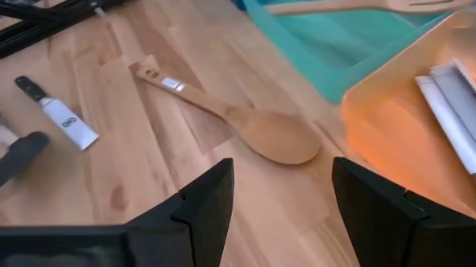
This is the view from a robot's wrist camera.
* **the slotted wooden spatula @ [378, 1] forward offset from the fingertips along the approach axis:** 9.4 inches
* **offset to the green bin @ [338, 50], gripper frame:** Right: 3.7 inches, then up: 0.9 inches, then forward: 11.1 inches
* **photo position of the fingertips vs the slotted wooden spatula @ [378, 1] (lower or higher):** Lower
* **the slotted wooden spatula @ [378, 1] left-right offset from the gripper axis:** Right: 4.9 inches
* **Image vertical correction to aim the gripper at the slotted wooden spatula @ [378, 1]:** Up
